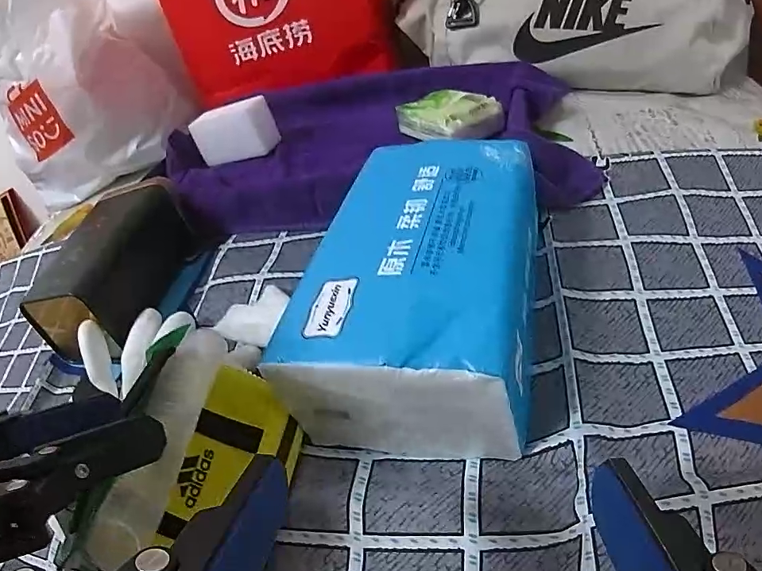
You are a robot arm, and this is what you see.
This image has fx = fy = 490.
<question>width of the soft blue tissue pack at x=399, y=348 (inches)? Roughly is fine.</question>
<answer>4 inches</answer>
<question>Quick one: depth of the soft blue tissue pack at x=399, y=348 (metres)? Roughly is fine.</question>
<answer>0.15 metres</answer>
